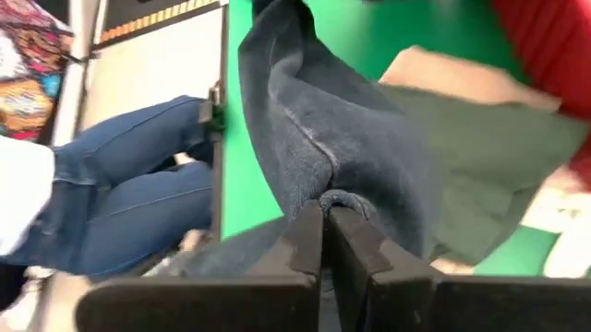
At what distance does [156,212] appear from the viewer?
2.354 feet

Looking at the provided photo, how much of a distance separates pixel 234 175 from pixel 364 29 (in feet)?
1.230

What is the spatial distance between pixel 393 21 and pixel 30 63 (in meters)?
2.476

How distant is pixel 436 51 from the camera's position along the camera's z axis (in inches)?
20.06

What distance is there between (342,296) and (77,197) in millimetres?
837

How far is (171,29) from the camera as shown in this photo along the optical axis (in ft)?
6.619

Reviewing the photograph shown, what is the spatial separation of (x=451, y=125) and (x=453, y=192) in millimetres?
81

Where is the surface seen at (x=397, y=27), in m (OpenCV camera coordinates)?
(0.189, -0.256, 0.548)

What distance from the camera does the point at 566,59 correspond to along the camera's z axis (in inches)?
13.01

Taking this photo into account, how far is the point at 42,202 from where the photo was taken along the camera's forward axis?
0.681 m

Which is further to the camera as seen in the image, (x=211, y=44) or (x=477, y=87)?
(x=211, y=44)

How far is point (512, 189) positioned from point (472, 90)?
0.512 ft

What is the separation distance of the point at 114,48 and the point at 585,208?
2.655 metres

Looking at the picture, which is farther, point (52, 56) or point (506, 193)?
point (52, 56)

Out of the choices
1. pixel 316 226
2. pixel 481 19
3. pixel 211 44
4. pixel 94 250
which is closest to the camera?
pixel 316 226

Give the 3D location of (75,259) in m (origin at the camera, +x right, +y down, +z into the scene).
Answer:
(-0.518, 0.221, 0.701)

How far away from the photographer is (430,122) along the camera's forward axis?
1.234 feet

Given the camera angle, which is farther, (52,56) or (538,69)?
(52,56)

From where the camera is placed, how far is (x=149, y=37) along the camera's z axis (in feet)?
6.820

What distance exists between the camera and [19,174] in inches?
27.33

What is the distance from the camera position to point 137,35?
6.999ft

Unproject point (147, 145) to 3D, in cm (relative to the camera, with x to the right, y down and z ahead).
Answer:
(-40.1, -5.7, 81.2)

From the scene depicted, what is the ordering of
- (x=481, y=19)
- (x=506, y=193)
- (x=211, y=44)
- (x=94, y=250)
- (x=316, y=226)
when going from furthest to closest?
(x=211, y=44), (x=94, y=250), (x=481, y=19), (x=506, y=193), (x=316, y=226)
